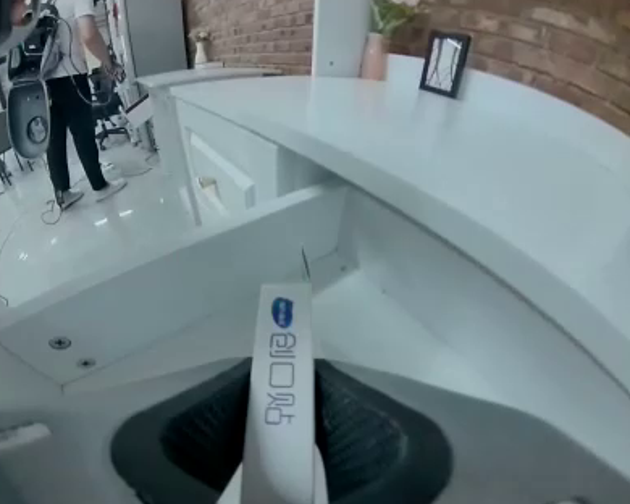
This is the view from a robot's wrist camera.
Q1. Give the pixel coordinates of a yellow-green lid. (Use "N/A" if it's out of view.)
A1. N/A

